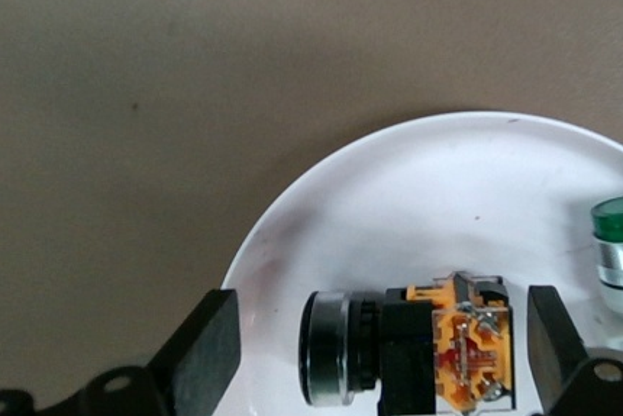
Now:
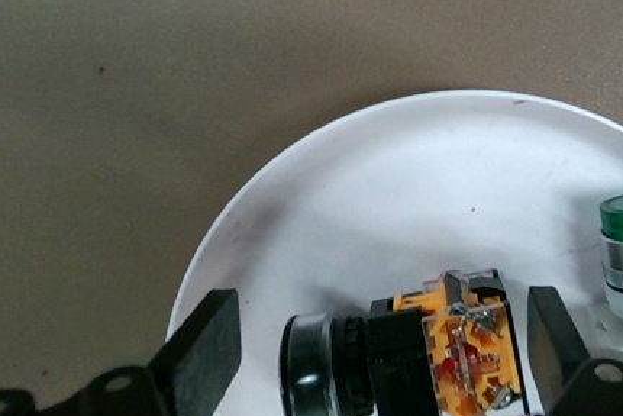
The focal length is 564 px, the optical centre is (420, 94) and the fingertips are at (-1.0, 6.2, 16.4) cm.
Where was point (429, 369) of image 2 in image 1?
[433, 357]
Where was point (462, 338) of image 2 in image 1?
[466, 333]
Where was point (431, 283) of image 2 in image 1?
[440, 280]
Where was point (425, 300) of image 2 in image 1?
[435, 295]
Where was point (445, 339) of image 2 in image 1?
[451, 332]
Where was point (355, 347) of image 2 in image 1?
[369, 327]
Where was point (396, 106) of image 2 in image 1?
[403, 129]
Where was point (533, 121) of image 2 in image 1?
[528, 135]
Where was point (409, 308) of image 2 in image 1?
[421, 299]
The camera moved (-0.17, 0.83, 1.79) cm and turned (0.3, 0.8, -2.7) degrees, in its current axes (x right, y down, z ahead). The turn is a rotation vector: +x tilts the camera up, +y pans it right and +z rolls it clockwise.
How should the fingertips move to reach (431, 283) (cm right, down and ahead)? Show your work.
Match in image 1: (440, 280)
Lens distortion: small
With the camera's turn undone = (440, 280) rotated by (-0.3, -0.8, 2.7) degrees = (423, 284)
Disparity in x = 423 − 431 = -8 px, too small to triangulate
Depth by eye ≈ 17.7 cm
Right of the camera = (x − centre x) × depth ÷ focal length = (431 − 420) × 17.7 ÷ 564 = 0.3 cm
Down from the camera = (y − centre y) × depth ÷ focal length = (283 − 94) × 17.7 ÷ 564 = 5.9 cm
From the fingertips = (right, down, depth) − fingertips = (0.3, 5.9, 17.7) − (-1.0, 6.2, 16.4) = (1.3, -0.3, 1.3) cm
Between the fingers? maybe
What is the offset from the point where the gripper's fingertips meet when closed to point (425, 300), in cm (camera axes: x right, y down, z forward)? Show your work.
Match in image 1: (435, 295)
Lens distortion: small
With the camera's turn undone = (435, 295) rotated by (-0.3, -0.8, 2.7) degrees = (418, 299)
Disparity in x = 418 − 425 = -7 px, too small to triangulate
Depth by eye ≈ 16.3 cm
Right of the camera = (x − centre x) × depth ÷ focal length = (425 − 420) × 16.3 ÷ 564 = 0.1 cm
Down from the camera = (y − centre y) × depth ÷ focal length = (300 − 94) × 16.3 ÷ 564 = 6.0 cm
From the fingertips = (right, down, depth) − fingertips = (0.1, 6.0, 16.3) − (-1.0, 6.2, 16.4) = (1.1, -0.2, -0.1) cm
Between the fingers? yes
